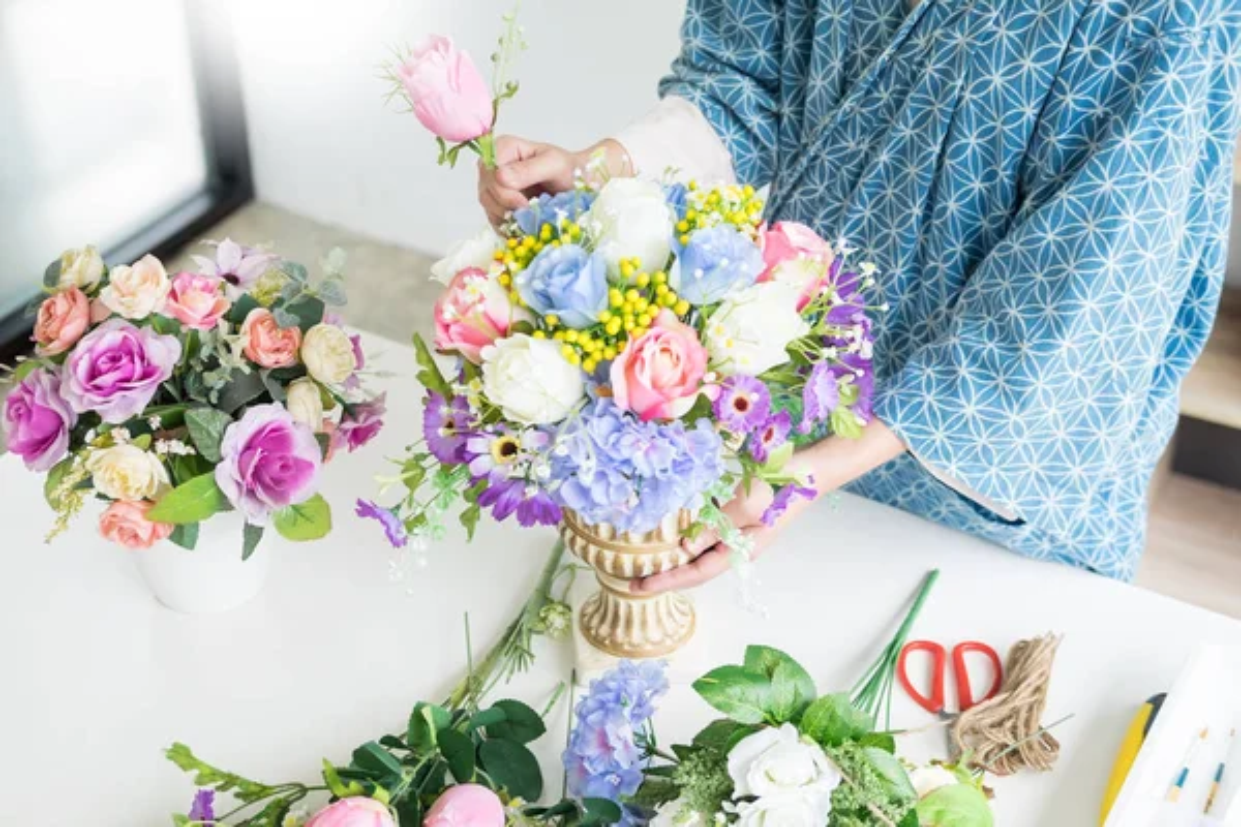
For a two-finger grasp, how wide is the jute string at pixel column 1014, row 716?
0.06 meters
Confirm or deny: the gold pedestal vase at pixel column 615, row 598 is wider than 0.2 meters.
no
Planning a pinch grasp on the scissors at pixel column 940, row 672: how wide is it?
0.08 meters
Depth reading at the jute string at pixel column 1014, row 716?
1.44 meters
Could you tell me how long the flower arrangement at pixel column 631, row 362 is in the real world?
0.35 meters
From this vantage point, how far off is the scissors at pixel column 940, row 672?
1.48 meters
